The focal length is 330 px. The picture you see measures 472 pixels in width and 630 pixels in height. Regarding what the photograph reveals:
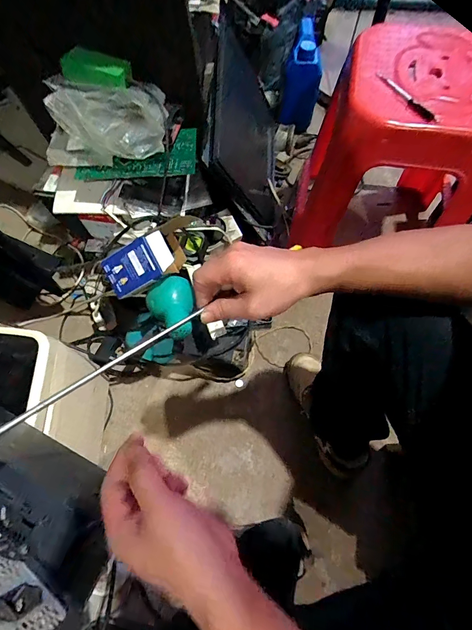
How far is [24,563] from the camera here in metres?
0.274

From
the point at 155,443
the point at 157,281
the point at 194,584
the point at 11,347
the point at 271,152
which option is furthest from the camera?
the point at 271,152

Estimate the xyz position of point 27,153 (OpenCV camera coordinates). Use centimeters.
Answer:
(-63.7, -49.5, 102.4)

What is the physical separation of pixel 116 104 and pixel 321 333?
24.70 inches

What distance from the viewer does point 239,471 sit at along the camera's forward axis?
2.430 feet

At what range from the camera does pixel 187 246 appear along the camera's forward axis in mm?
712

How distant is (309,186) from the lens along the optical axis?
90.2 centimetres

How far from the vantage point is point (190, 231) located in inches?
28.21

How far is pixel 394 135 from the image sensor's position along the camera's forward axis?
489 mm

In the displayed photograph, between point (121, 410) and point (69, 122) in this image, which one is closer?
point (69, 122)

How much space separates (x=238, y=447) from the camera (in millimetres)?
756

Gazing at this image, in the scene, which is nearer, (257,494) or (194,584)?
(194,584)

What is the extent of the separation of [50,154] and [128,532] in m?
0.695

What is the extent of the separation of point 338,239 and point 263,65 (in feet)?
1.458

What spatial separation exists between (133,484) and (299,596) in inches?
22.80

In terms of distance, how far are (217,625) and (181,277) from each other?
1.894 ft

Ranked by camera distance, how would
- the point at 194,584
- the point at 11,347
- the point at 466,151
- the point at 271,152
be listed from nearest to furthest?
the point at 194,584 → the point at 466,151 → the point at 11,347 → the point at 271,152

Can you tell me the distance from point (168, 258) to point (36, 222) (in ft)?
1.771

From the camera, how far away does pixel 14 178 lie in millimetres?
1003

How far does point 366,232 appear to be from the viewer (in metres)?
0.865

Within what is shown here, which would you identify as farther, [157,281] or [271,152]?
[271,152]

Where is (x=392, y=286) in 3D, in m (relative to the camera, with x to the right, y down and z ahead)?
(0.159, -0.028, 0.339)

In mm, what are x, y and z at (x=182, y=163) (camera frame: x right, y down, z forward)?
(-108, -306, 677)
